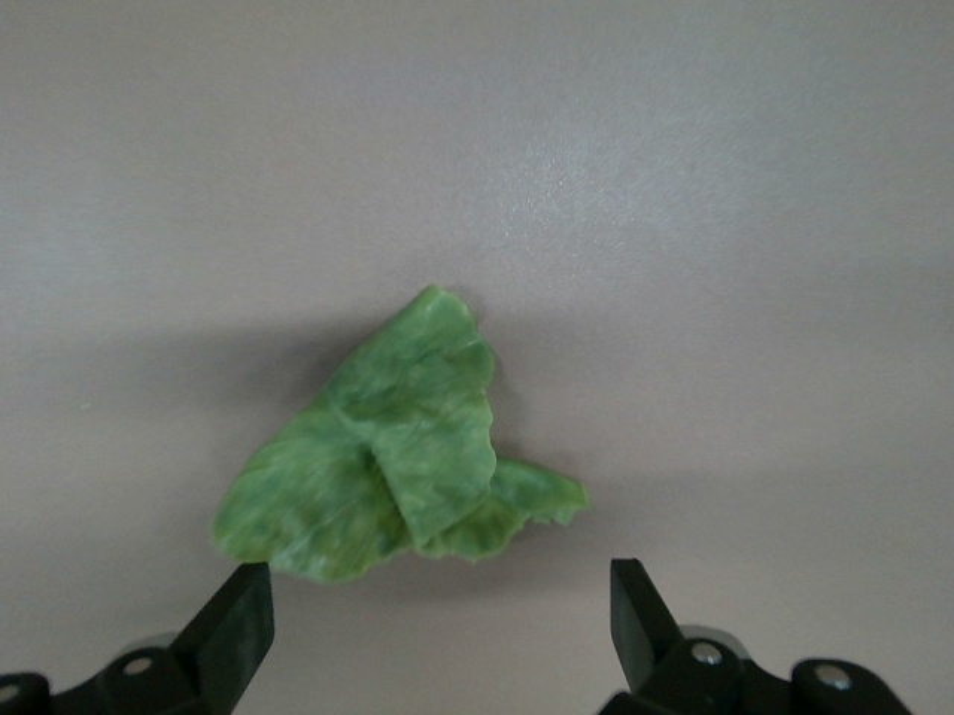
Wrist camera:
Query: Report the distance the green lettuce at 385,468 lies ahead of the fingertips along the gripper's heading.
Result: Looking down the gripper's axis, the fingertips are behind the green lettuce at 385,468 by 52 mm.
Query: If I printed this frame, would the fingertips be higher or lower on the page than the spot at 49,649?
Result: In the frame, the fingertips appear higher than the spot at 49,649.
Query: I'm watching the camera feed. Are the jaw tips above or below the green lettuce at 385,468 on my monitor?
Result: In the picture, the jaw tips are below the green lettuce at 385,468.
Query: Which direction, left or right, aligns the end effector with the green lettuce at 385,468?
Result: Horizontally, the green lettuce at 385,468 is offset from the gripper to the left.
